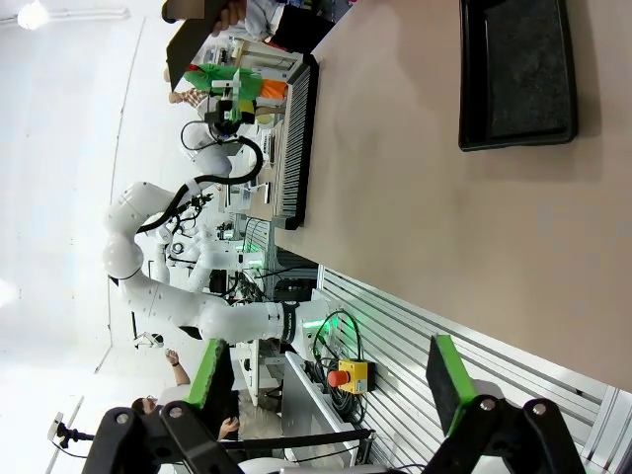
what's the real distance point (277,141) to point (598,77)
194 cm
How far from point (66,276) is point (100,57)?
347 cm
Point (221,459) is how far from point (104,87)?
587 cm
What's the camera depth reading for point (221,459)?
8 cm
